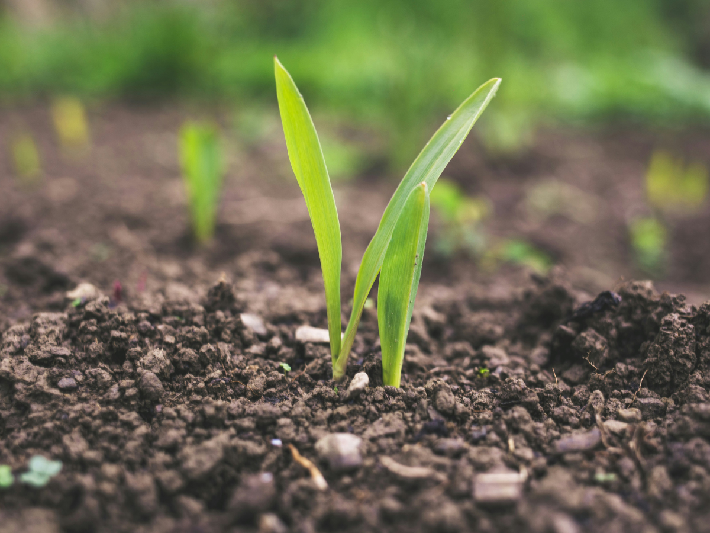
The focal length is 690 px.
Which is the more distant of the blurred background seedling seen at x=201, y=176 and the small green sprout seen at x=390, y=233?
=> Probably the blurred background seedling.
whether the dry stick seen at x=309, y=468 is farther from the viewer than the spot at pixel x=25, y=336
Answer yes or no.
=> no
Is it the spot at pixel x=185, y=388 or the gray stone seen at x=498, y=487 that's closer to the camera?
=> The gray stone seen at x=498, y=487, by the look of it.
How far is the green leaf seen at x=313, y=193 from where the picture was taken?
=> The camera is 20.3 centimeters from the green leaf seen at x=313, y=193.
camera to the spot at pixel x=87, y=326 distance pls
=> It's about 22.8 centimeters away.
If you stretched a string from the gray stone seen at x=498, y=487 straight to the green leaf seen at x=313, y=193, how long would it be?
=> About 9.6 centimeters, straight-line.
